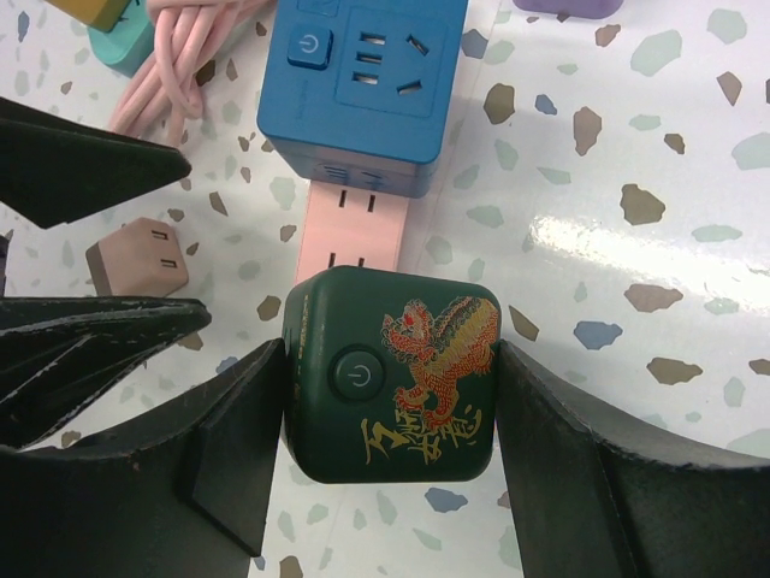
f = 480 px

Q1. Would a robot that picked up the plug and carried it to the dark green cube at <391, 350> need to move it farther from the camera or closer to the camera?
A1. closer

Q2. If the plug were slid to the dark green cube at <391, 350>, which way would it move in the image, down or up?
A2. down

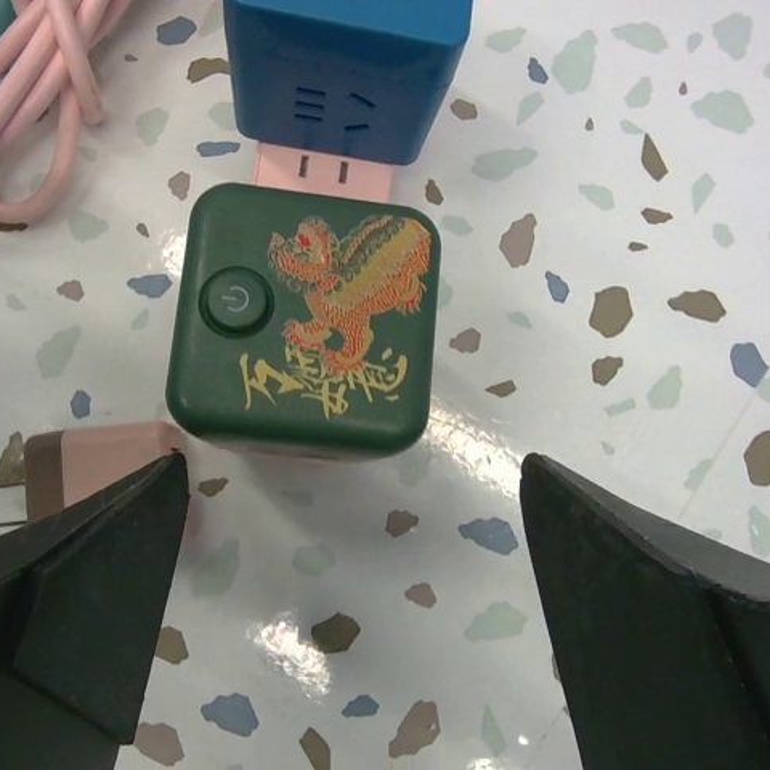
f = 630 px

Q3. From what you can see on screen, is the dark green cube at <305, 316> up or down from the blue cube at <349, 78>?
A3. down

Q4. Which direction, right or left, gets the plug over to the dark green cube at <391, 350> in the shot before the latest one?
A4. right

